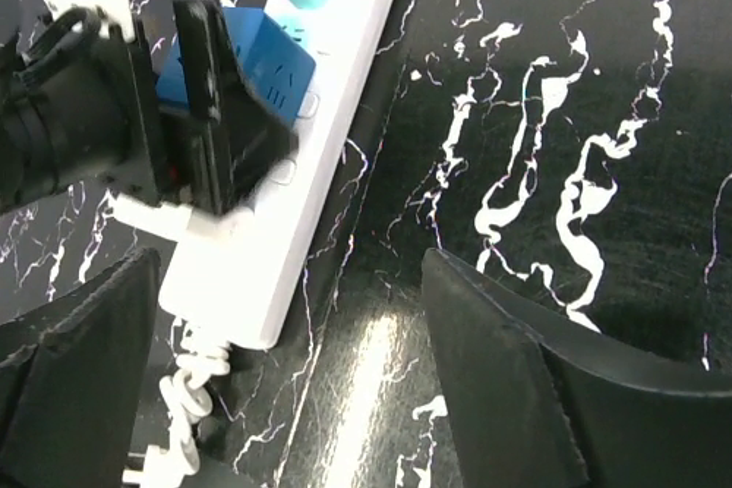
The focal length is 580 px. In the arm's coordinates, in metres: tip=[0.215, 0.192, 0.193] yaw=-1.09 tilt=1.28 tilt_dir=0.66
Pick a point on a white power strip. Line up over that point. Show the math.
White power strip: pixel (229, 285)
Spot straight below the gripper: (467, 333)
Offset right in the image ≈ -0.125 m
Offset up in the image ≈ 0.031 m
Image right, in the arm's axes = (cos(yaw), sin(yaw)) = (cos(-1.09), sin(-1.09)) = (0.462, -0.887)
Image up, in the arm's axes = (-sin(yaw), cos(yaw)) = (0.887, 0.462)
Move = offset right · image right + offset up · image up = -0.125 · (0.462, -0.887) + 0.031 · (0.887, 0.462) = (-0.030, 0.125) m
Target = tip + move = (0.215, 0.192) + (-0.030, 0.125) = (0.185, 0.317) m
Length of the move = √((-0.030)² + 0.125²) = 0.129 m
Already lined up (within 0.02 m)? 0.129 ≥ 0.02, so no
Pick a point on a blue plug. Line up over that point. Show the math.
Blue plug: pixel (278, 66)
Spot straight below the gripper: (467, 333)
Offset right in the image ≈ -0.072 m
Offset up in the image ≈ 0.143 m
Image right, in the arm's axes = (cos(yaw), sin(yaw)) = (cos(-1.09), sin(-1.09)) = (0.462, -0.887)
Image up, in the arm's axes = (-sin(yaw), cos(yaw)) = (0.887, 0.462)
Move = offset right · image right + offset up · image up = -0.072 · (0.462, -0.887) + 0.143 · (0.887, 0.462) = (0.094, 0.130) m
Target = tip + move = (0.215, 0.192) + (0.094, 0.130) = (0.309, 0.322) m
Length of the move = √(0.094² + 0.130²) = 0.160 m
Already lined up (within 0.02 m)? 0.160 ≥ 0.02, so no
